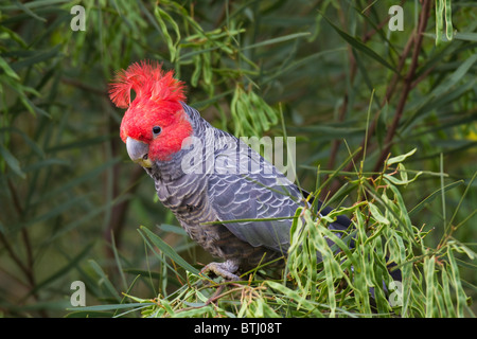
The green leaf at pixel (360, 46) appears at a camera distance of 92.0 centimetres.
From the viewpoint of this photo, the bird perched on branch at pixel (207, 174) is 87.0 centimetres away.
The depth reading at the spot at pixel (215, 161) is 87.9 centimetres.
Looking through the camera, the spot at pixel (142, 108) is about 82.9 centimetres away.
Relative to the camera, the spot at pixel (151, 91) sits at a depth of 83.1 centimetres.
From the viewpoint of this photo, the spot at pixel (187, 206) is 87.1 centimetres away.
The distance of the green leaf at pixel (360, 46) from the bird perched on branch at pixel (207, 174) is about 21.3 centimetres.
